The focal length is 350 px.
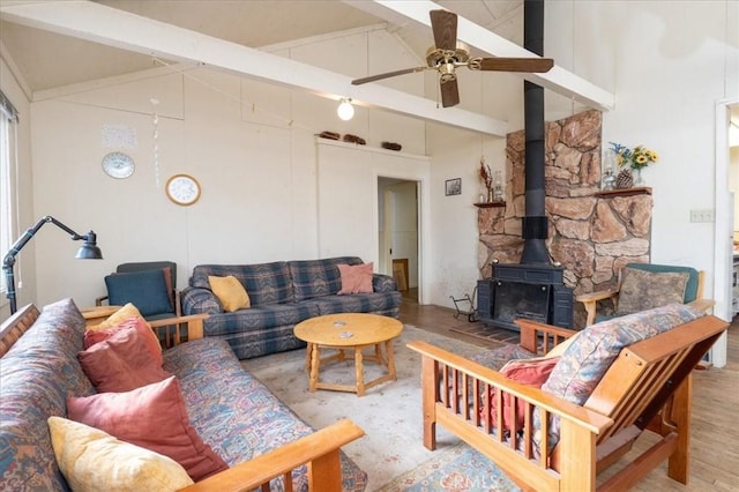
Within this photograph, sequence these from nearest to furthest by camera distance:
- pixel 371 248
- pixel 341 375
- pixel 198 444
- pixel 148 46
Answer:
pixel 198 444 < pixel 148 46 < pixel 341 375 < pixel 371 248

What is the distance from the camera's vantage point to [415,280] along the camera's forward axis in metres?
7.16

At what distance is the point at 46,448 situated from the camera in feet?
2.48

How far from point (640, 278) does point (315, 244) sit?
3.52m

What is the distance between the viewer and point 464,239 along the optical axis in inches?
200

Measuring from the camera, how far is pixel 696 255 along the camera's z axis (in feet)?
10.1

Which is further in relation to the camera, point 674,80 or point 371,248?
point 371,248

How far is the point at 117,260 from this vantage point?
3498 mm

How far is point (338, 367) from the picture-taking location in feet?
9.72

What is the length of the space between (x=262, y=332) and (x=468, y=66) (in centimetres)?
271

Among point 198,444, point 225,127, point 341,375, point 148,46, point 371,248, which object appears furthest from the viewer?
point 371,248

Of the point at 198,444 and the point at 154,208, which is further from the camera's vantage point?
the point at 154,208

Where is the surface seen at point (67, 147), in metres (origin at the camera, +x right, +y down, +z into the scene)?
(-2.79, -0.91, 3.26)

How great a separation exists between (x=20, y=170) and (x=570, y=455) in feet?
13.0

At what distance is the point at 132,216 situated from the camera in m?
3.56

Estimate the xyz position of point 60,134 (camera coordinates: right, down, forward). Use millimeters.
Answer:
(-2823, -1018, 3229)

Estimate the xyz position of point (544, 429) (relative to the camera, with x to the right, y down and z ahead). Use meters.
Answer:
(0.60, 0.62, 1.20)

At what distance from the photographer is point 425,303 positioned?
18.2 ft

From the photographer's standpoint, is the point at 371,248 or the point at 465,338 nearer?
the point at 465,338

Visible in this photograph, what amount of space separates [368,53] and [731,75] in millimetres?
3940

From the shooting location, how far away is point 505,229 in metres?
4.52

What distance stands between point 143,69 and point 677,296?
5.29 meters

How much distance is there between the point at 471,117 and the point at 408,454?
11.7 feet
